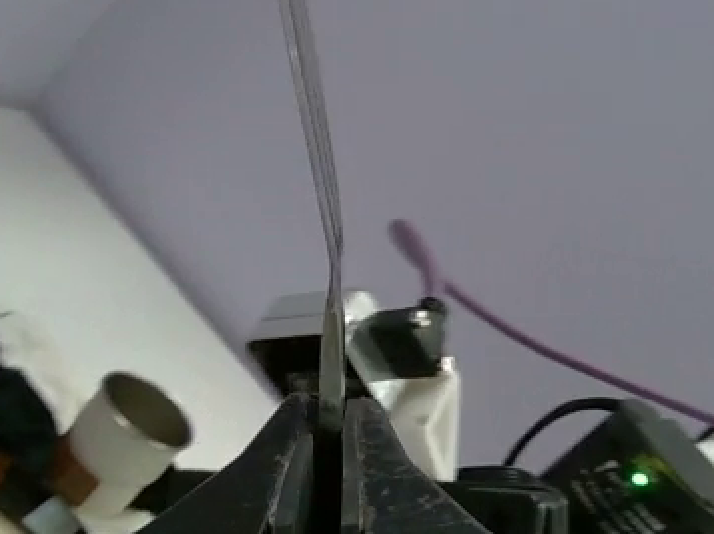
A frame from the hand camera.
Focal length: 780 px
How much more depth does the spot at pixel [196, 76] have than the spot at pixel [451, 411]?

Around 68.5 cm deeper.

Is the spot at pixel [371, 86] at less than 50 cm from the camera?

no

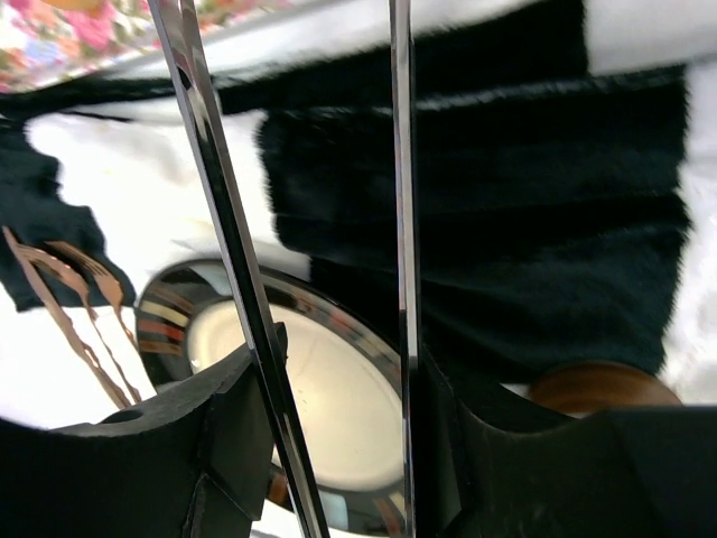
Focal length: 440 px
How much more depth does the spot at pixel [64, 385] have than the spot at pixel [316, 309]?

Around 22.0 cm deeper.

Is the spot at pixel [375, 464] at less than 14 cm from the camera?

no

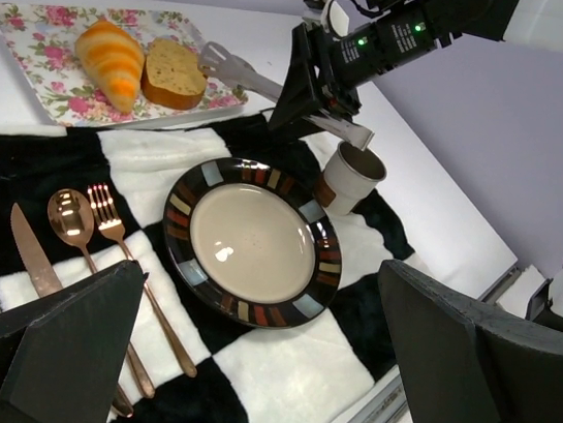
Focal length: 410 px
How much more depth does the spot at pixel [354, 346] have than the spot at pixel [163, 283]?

Around 6.9 cm deeper.

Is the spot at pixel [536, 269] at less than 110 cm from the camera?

yes

